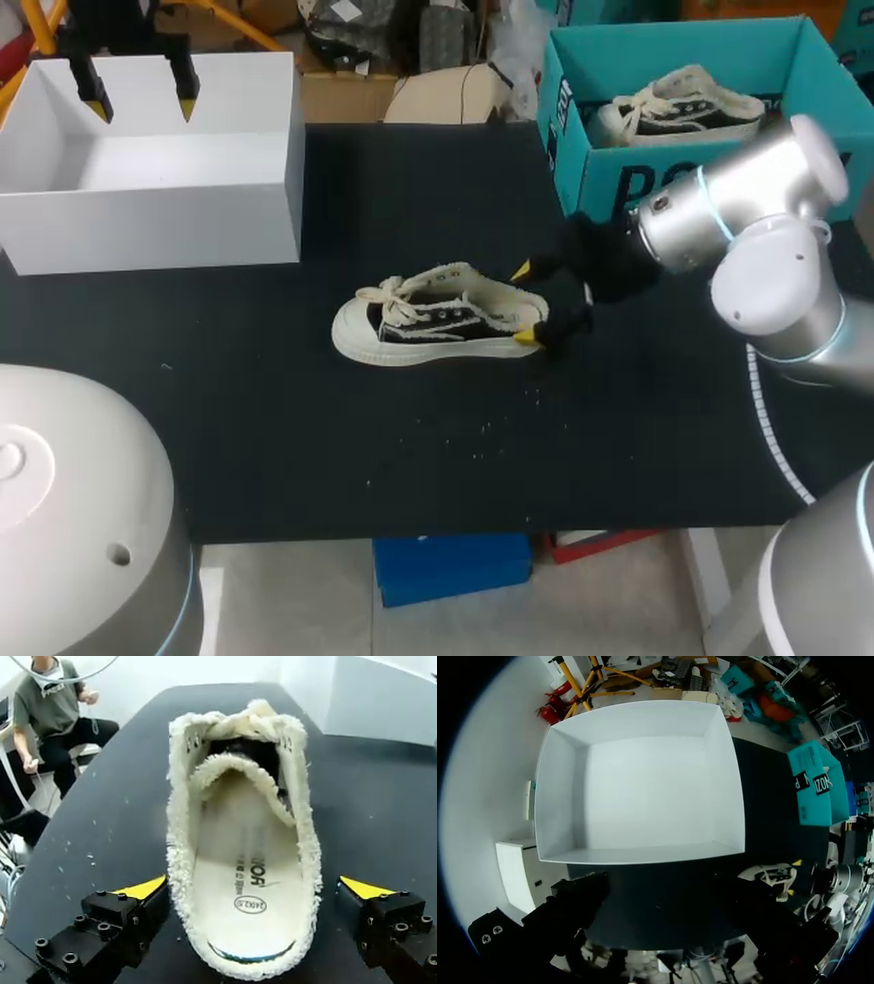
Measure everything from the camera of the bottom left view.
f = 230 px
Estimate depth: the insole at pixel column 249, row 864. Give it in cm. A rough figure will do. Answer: 14 centimeters
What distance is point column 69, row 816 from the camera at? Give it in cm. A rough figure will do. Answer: 23 centimeters
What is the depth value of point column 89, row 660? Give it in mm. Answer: 1166 millimeters
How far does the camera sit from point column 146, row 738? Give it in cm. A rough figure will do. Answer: 35 centimeters
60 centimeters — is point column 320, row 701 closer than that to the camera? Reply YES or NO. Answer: YES
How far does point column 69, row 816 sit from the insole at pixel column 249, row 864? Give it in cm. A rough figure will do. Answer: 22 centimeters
